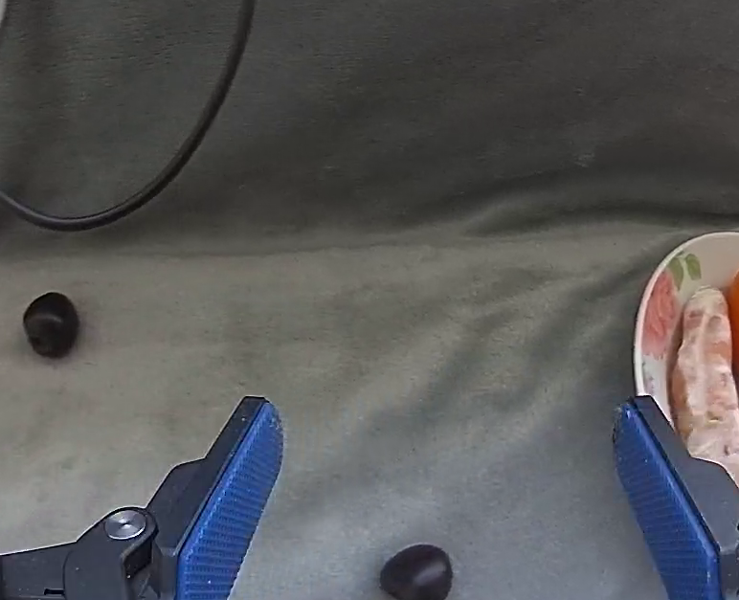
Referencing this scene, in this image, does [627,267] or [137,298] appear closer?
[137,298]

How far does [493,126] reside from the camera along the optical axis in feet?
0.810

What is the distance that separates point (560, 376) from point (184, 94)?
192mm

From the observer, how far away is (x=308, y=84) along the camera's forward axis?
211 millimetres

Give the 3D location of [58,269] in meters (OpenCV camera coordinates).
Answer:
(-0.137, -0.011, 0.232)

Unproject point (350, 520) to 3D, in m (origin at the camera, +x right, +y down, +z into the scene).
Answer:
(-0.008, 0.080, 0.204)

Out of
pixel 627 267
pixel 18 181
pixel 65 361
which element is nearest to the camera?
pixel 65 361

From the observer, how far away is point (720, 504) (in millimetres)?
76

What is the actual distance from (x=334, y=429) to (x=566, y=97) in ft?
0.554

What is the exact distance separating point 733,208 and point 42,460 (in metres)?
0.380

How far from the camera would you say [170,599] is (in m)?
0.069

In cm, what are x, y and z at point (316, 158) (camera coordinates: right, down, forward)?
(-2.4, -6.1, 25.1)

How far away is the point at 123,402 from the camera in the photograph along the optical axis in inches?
8.29

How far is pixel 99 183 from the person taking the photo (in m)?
0.245

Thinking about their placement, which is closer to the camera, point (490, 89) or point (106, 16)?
point (106, 16)

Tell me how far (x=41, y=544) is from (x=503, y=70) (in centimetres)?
25.6

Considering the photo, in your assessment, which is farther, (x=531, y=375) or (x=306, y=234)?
(x=306, y=234)

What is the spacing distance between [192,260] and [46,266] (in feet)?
0.225

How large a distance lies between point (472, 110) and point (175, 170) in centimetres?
14.1

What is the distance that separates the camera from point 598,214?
299mm

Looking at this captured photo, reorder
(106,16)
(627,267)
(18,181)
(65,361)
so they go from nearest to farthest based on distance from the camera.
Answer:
(106,16)
(65,361)
(18,181)
(627,267)

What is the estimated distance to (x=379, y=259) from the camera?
0.256 meters

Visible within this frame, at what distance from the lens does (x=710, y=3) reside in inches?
7.45
